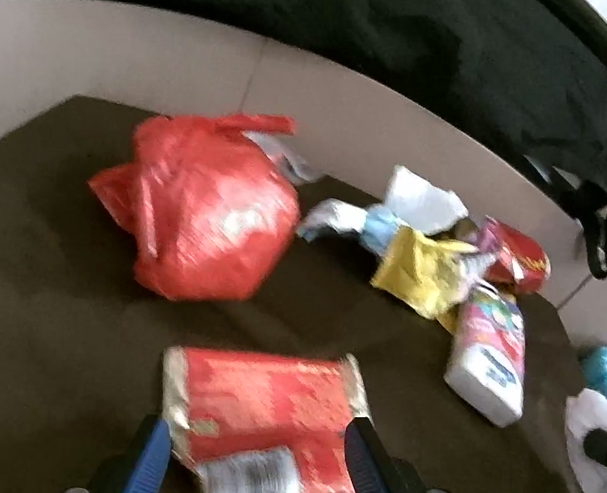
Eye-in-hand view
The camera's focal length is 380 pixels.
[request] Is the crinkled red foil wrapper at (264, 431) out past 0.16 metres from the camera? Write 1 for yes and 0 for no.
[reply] 0
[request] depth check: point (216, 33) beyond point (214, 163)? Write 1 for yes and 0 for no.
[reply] 1
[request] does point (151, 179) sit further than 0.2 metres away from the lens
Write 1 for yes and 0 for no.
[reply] 0
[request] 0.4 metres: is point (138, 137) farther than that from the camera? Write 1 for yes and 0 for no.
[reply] 0
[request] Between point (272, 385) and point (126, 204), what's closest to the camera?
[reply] Point (272, 385).
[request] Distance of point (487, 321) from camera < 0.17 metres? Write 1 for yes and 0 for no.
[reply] 0
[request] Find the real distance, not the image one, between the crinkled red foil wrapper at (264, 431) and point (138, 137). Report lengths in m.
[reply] ~0.142 metres.
